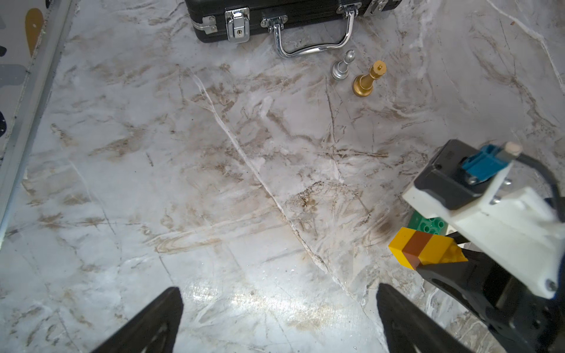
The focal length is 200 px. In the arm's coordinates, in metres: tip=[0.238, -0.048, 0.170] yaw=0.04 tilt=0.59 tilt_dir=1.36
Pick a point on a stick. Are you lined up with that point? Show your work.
Stick: pixel (422, 249)
Where the gripper would land: (258, 238)
Offset right in the picture ≈ 0.167 m
Offset up in the picture ≈ -0.004 m
Picture right, in the arm's axes = (cos(yaw), sin(yaw)) = (cos(0.04), sin(0.04)) = (0.999, 0.040)
Picture up, in the arm's axes = (-sin(yaw), cos(yaw)) = (-0.040, 0.999)
Move = offset right × picture right + offset up × picture up = 0.167 × (0.999, 0.040) + (-0.004) × (-0.040, 0.999) = (0.167, 0.003) m
New position = tip + move = (0.238, -0.048) + (0.167, 0.003) = (0.405, -0.045) m
Distance to move = √(0.167² + 0.003²) = 0.167 m
Lined up (within 0.02 m)? 0.167 ≥ 0.02, so no
